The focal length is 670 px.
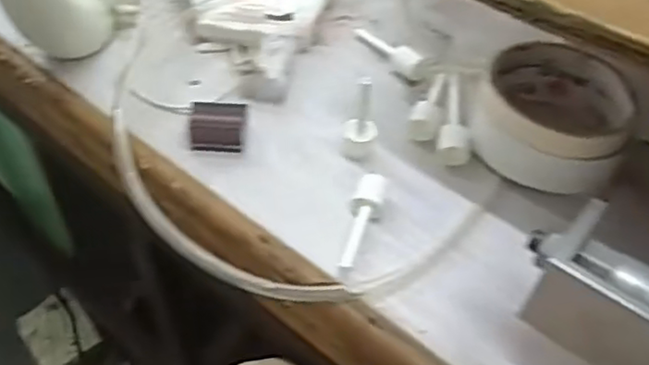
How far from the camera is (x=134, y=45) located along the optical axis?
50.5 centimetres

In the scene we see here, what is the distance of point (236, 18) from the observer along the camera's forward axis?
47.7 cm

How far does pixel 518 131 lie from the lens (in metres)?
0.408

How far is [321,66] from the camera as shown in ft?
1.610

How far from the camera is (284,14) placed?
46.8 centimetres

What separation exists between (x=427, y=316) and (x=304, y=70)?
0.645ft

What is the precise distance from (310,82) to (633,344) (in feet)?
0.855

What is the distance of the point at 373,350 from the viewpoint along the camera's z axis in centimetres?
36.9

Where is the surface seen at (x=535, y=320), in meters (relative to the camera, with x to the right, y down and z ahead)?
(0.088, 0.057, 0.315)

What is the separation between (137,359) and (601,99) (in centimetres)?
74.7

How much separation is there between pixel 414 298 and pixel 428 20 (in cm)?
23.5

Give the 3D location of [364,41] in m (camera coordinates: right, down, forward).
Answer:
(0.029, -0.108, 0.510)

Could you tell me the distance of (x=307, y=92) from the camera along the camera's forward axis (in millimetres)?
474

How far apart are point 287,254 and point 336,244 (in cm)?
3.2

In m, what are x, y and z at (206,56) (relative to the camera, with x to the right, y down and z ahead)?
(-0.091, -0.096, 0.495)

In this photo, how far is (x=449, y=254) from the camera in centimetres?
40.8

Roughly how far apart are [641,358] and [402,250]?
13.6 centimetres

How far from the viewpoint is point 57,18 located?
424mm

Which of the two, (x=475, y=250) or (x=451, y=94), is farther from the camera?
(x=451, y=94)
